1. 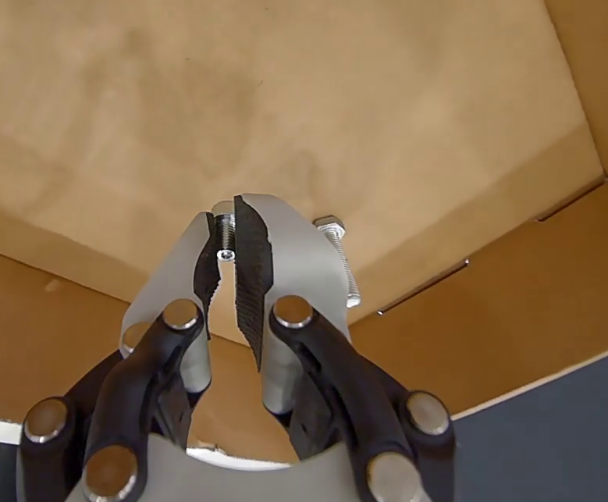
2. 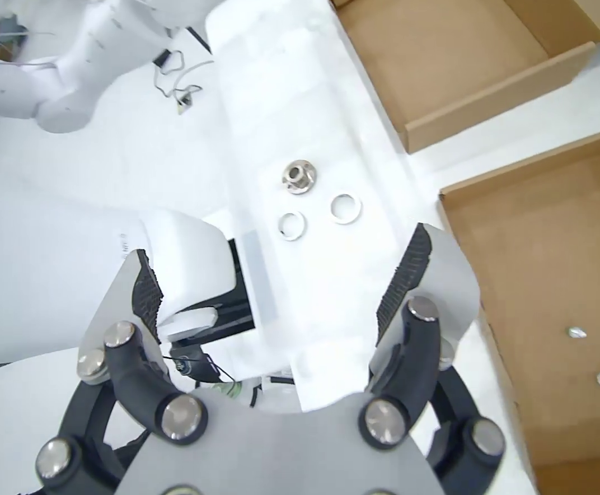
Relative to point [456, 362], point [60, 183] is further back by 67.8 inches.
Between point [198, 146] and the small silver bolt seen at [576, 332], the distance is 59.8 inches.
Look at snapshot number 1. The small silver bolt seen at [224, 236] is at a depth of 4.9 inches.
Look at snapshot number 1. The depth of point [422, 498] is 2.4 inches.
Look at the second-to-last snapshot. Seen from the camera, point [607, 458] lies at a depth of 24.2 inches.
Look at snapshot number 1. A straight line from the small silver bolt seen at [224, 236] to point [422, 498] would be 3.5 inches long.
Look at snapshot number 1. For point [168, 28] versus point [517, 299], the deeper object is point [517, 299].
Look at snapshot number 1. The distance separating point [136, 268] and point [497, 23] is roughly 6.5 inches.
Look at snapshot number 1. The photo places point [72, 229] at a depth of 5.5 inches.
